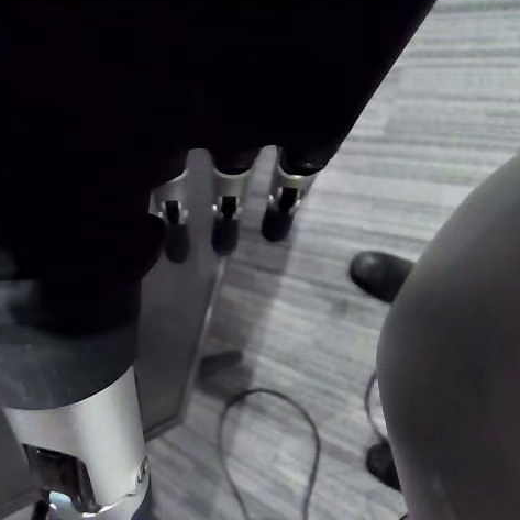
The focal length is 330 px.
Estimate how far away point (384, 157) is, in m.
0.539
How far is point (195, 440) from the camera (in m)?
0.703
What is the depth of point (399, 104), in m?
0.528
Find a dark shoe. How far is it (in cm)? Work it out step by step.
Location: (379, 273)
Edge pixels: (367, 293), (387, 254)
Span in pixels = √((387 - 367)² + (293 - 254)²) = 44 px
True span ≈ 7.0 cm
Distance = focal length · true span / span in pixels = 330 · 7.0 / 44 = 52.5 cm
